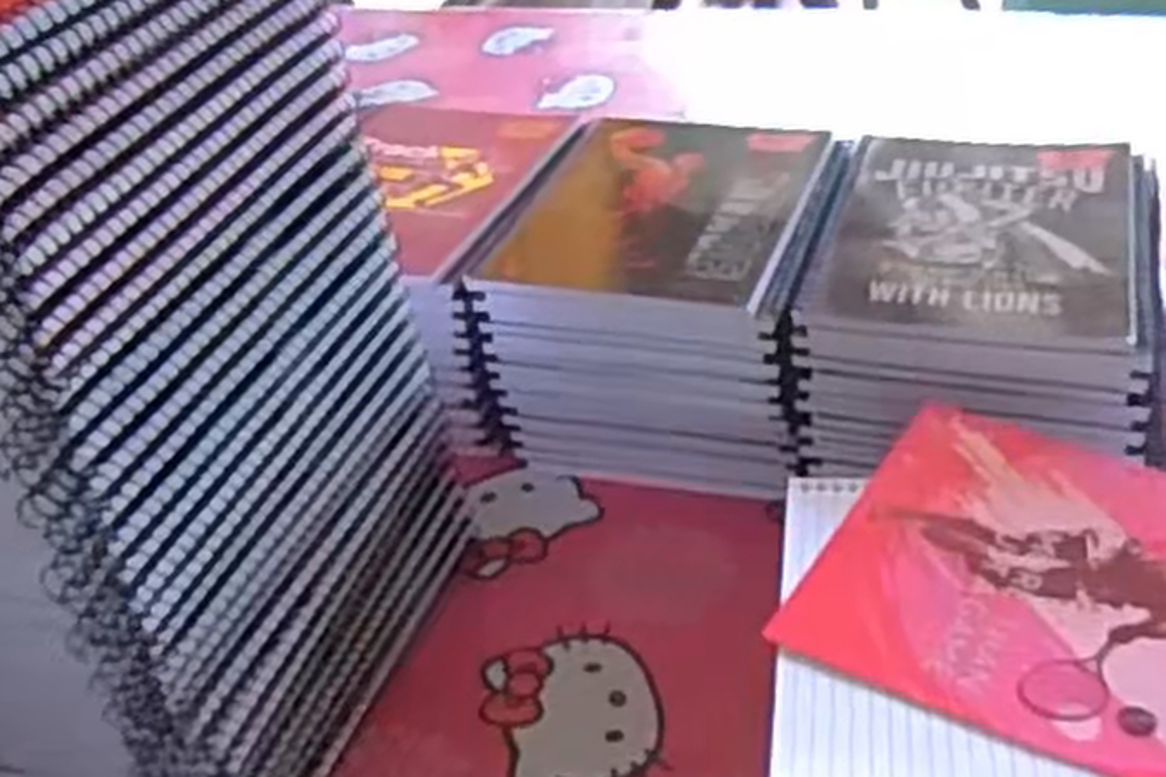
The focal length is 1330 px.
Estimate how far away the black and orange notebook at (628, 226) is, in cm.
72.5
